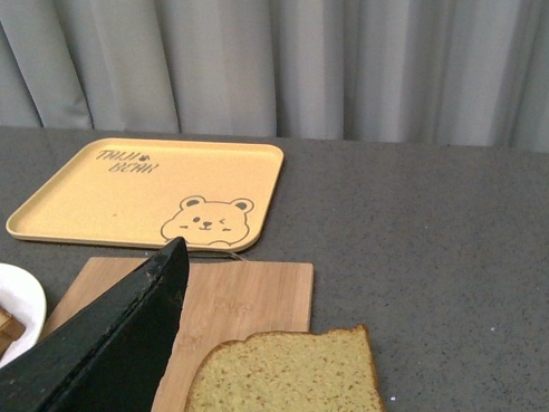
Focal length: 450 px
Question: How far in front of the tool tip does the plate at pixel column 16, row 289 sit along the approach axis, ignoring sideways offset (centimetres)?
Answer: About 21.7 centimetres along the axis.

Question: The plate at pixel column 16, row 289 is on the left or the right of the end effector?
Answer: That's left.

